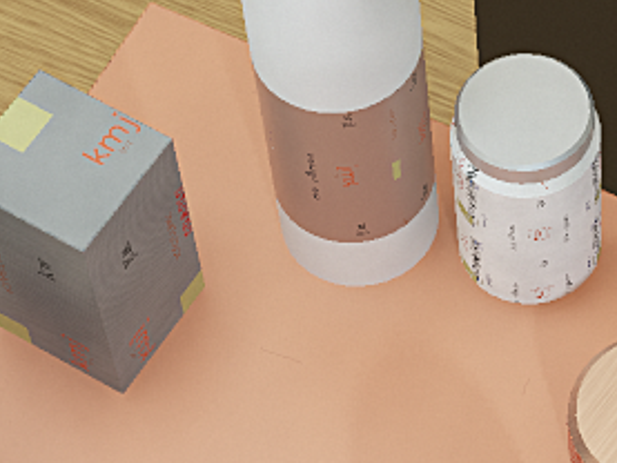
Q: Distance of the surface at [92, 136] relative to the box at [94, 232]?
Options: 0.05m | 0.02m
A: 0.05m
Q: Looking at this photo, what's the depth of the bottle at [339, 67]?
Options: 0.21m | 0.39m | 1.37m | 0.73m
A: 1.37m
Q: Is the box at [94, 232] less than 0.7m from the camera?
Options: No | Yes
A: No
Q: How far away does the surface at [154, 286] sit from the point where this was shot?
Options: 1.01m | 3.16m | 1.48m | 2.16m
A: 1.48m
